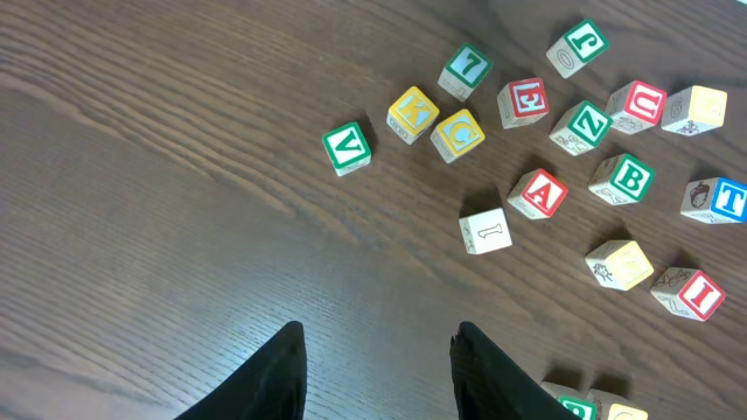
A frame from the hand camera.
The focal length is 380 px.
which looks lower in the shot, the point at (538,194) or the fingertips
The fingertips
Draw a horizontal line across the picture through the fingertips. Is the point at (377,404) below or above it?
Below
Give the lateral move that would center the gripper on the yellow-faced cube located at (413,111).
Right: 3.0cm
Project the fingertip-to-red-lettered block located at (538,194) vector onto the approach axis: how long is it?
20.3cm
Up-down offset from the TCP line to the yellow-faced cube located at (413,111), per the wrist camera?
Up: 1.1cm
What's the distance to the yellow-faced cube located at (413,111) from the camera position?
30.0cm
